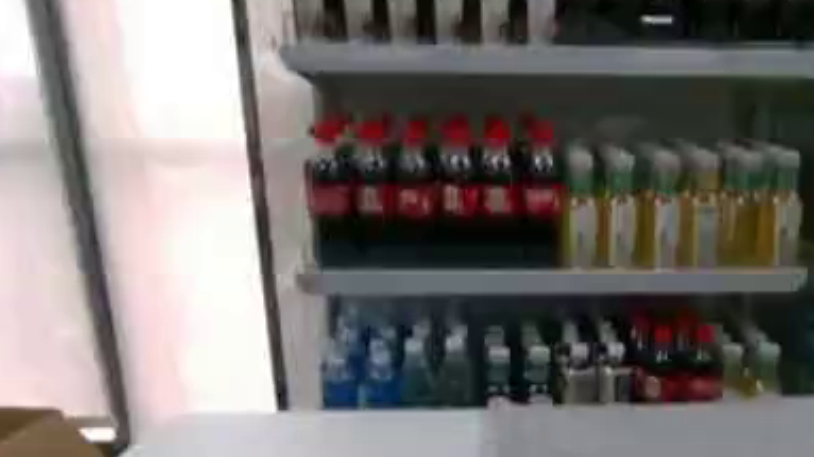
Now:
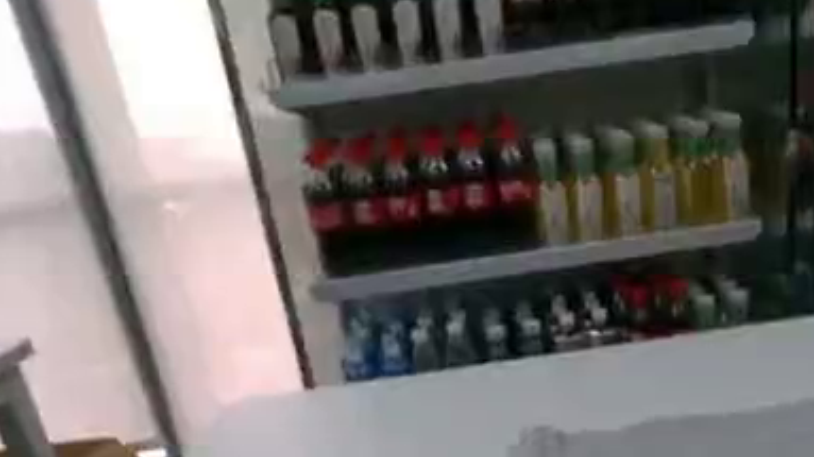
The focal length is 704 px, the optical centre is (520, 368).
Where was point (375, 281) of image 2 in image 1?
[371, 279]
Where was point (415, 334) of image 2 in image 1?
[409, 344]
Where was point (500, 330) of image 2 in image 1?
[504, 353]
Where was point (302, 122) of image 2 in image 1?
[313, 90]
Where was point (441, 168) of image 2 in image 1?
[462, 164]
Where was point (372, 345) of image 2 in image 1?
[359, 349]
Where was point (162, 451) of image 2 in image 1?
[111, 431]
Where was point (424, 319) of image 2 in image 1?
[420, 329]
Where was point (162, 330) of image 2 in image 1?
[128, 300]
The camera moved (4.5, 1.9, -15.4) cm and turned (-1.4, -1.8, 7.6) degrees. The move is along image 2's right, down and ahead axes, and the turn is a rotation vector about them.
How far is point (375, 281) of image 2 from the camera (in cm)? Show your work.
Match in image 1: (371, 279)
Lens distortion: small
With the camera's turn undone = (371, 279) rotated by (1.4, 1.8, -7.6) degrees = (382, 281)
Parallax in x = 382 - 375 = 7 px, too small to triangulate
Estimated depth: about 134.7 cm
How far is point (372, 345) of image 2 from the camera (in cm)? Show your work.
Match in image 1: (359, 349)
Lens distortion: small
With the camera's turn undone = (359, 349) rotated by (1.4, 1.8, -7.6) degrees = (380, 352)
Parallax in x = 380 - 372 = 8 px, too small to triangulate
Estimated depth: about 148.9 cm
